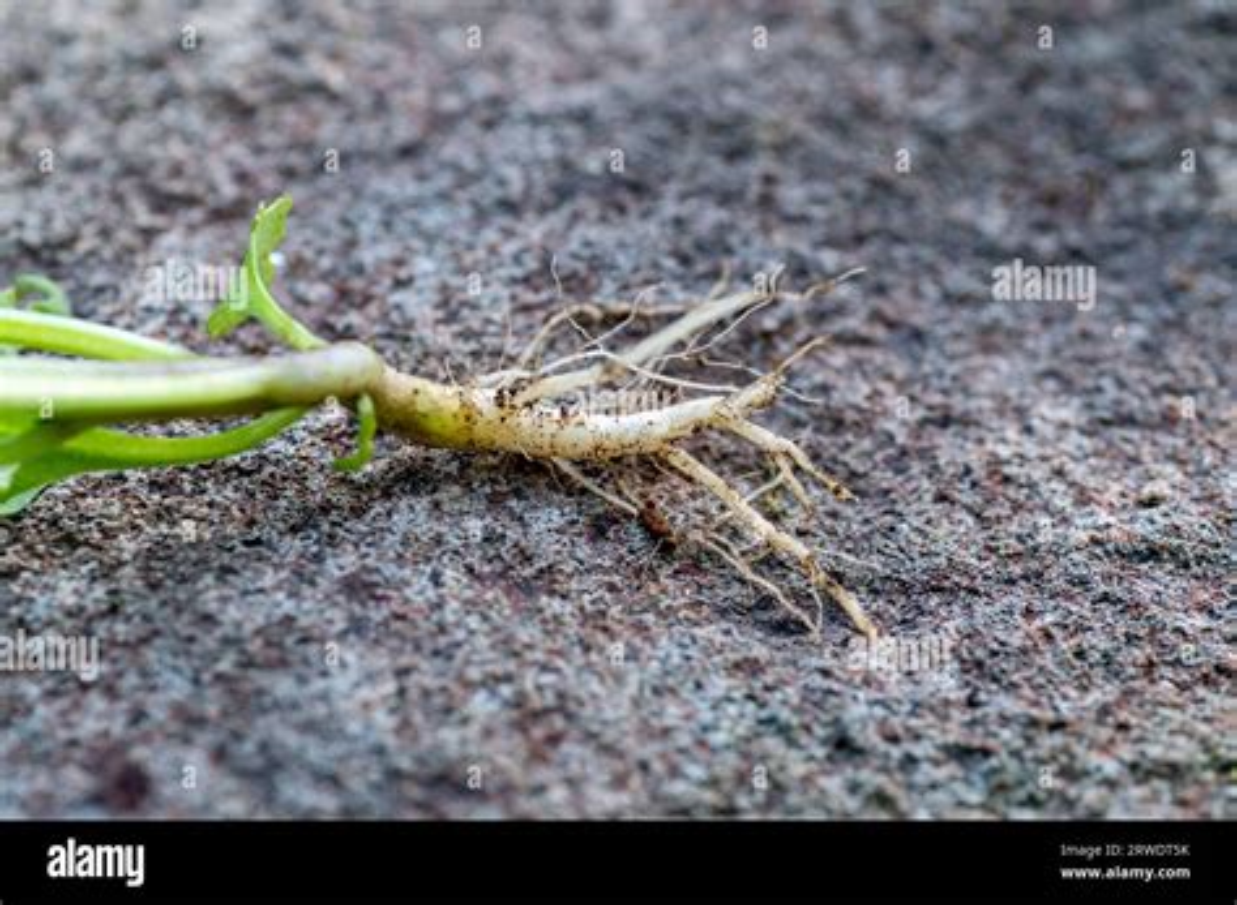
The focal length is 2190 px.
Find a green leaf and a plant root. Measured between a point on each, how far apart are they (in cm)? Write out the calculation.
Green leaf: pixel (262, 282), depth ~ 25.4 cm
Plant root: pixel (640, 434), depth ~ 26.2 cm
Gap in the image plane ~ 4.7 cm
Depth gap = 26.2 - 25.4 = 0.8 cm
Straight-line distance = sqrt(gap in the image plane**2 + depth gap**2) = sqrt(4.7**2 + 0.8**2) = 4.8 cm
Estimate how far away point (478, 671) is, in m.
0.23
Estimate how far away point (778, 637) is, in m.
0.25
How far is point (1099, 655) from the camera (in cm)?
24.6
